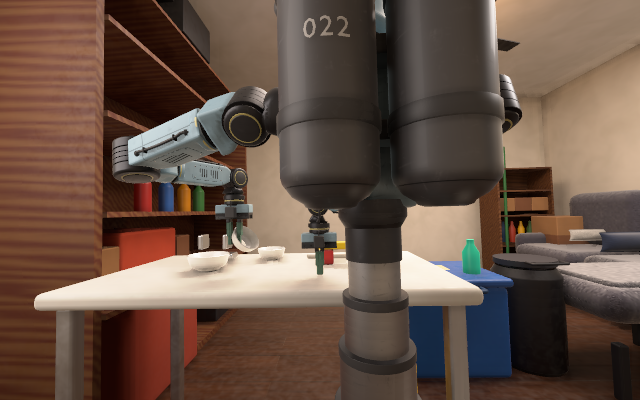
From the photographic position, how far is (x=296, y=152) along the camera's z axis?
0.324 m

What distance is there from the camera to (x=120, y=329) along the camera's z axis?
4.158 ft

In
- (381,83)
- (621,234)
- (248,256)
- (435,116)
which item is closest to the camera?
(435,116)

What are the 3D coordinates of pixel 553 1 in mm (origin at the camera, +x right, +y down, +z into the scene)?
(1968, -1673, 2251)

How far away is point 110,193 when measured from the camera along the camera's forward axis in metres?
1.943

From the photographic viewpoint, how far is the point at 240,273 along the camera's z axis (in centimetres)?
94.9

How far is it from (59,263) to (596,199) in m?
4.504

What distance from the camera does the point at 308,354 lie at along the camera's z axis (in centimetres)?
184.1

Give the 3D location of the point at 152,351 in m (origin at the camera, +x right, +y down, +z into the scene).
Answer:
(-0.875, 0.791, 1.395)

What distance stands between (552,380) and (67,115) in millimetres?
2763

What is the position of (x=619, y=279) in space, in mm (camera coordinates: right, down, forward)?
(1597, 424, 1424)

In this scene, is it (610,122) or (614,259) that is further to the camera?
(610,122)

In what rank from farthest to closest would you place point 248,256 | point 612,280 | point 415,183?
point 612,280
point 248,256
point 415,183

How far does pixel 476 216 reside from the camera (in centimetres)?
417.6

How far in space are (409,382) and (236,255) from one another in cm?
93.5

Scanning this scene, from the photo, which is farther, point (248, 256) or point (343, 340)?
point (248, 256)

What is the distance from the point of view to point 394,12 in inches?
14.25

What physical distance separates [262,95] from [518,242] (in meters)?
3.856

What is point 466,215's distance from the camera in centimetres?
418.2

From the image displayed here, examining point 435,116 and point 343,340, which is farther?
point 343,340

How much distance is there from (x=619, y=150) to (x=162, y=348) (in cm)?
484.6

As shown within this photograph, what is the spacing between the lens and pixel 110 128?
4.344ft

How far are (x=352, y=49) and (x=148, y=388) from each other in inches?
70.44
